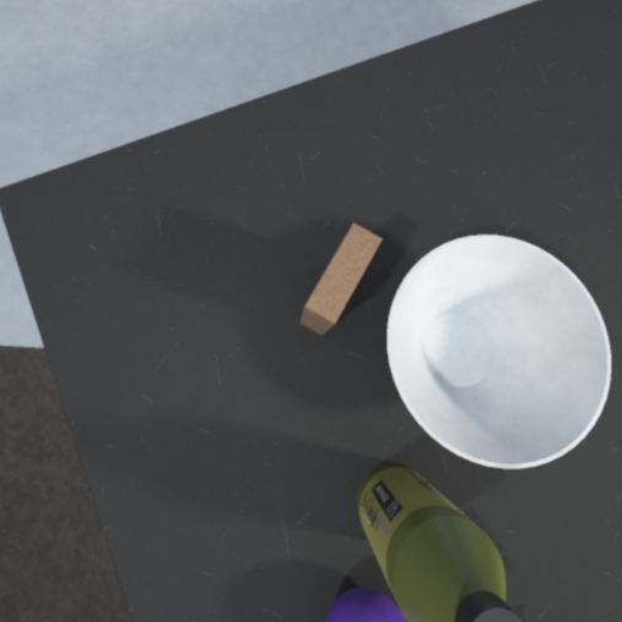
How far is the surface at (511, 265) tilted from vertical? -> 34°.
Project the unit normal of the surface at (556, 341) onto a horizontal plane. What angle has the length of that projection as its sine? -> 56°.
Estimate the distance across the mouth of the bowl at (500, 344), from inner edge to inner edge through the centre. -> 17.3cm.
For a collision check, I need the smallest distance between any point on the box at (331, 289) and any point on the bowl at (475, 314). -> 3.2cm.
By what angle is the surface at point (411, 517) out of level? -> 90°.
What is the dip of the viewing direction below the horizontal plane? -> 82°.
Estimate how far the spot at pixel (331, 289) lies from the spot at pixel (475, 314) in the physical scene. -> 18.4cm.
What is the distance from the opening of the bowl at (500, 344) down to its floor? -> 7.3cm.
